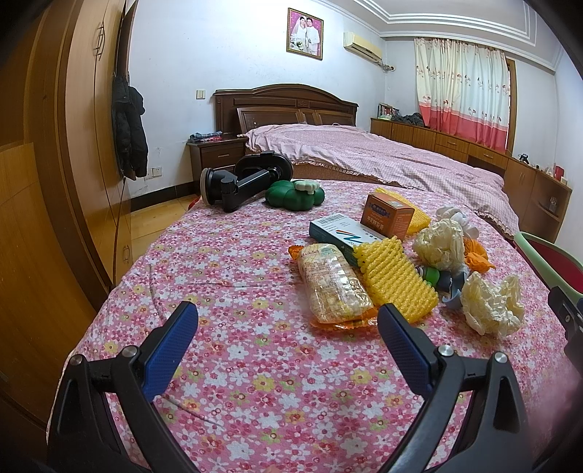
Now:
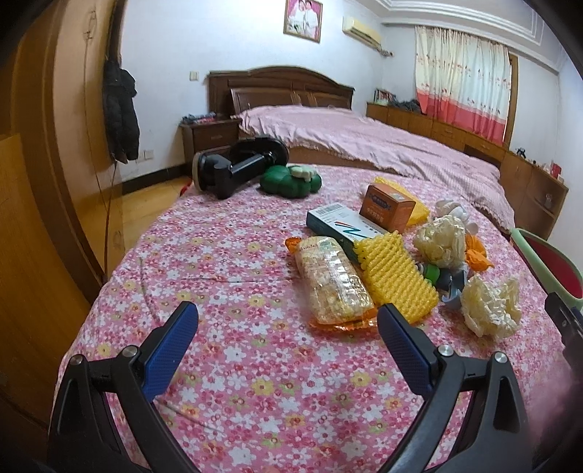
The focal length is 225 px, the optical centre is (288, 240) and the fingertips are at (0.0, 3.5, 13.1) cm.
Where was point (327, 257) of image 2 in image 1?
[328, 262]
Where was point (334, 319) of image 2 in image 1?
[334, 318]
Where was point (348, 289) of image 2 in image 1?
[348, 290]
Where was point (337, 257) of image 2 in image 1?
[337, 261]
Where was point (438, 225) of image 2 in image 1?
[436, 228]
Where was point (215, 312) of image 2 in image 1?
[220, 313]
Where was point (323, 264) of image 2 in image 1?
[324, 268]
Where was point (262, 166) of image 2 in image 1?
[267, 181]
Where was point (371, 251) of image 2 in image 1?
[370, 255]
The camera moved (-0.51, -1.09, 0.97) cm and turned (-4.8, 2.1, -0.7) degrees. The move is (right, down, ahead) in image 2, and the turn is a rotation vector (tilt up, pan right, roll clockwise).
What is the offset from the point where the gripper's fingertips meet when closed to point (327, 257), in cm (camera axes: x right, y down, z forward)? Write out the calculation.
Match in image 1: (328, 262)
Lens distortion: small
With the camera's turn undone = (328, 262) rotated by (4.8, -2.1, 0.7) degrees = (319, 243)
Shift in y = 243 − 257 = -14 px
Pixels from centre = 243 − 240 = 3 px
Depth = (focal length × move down − pixels from centre × move ahead) ÷ shift = (225 × (-1.09) − 3 × 0.97) ÷ (-14) = (-245.25 − 2.91) ÷ (-14) = -248.16 ÷ (-14) = 17.7 cm
Right of the camera = (x − centre x) × depth ÷ focal length = (327 − 288) × 17.7 ÷ 225 = 3.1 cm
Down from the camera = (y − centre y) × depth ÷ focal length = (257 − 240) × 17.7 ÷ 225 = 1.3 cm
Offset = (right, down, depth) − fingertips = (3.1, 1.3, 17.7) − (0.0, 3.5, 13.1) = (3.1, -2.2, 4.6) cm
Between the fingers? no
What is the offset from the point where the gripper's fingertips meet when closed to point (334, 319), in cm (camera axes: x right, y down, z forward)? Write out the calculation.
Match in image 1: (334, 318)
Lens distortion: small
With the camera's turn undone = (334, 318) rotated by (4.8, -2.1, 0.7) degrees = (324, 297)
Shift in y = 297 − 319 = -22 px
Pixels from centre = 297 − 240 = 57 px
Depth = (focal length × move down − pixels from centre × move ahead) ÷ shift = (225 × (-1.09) − 57 × 0.97) ÷ (-22) = (-245.25 − 55.29) ÷ (-22) = -300.54 ÷ (-22) = 13.7 cm
Right of the camera ≈ 2.9 cm
Down from the camera ≈ 5.1 cm
Offset = (right, down, depth) − fingertips = (2.9, 5.1, 13.7) − (0.0, 3.5, 13.1) = (2.9, 1.6, 0.6) cm
Between the fingers? maybe
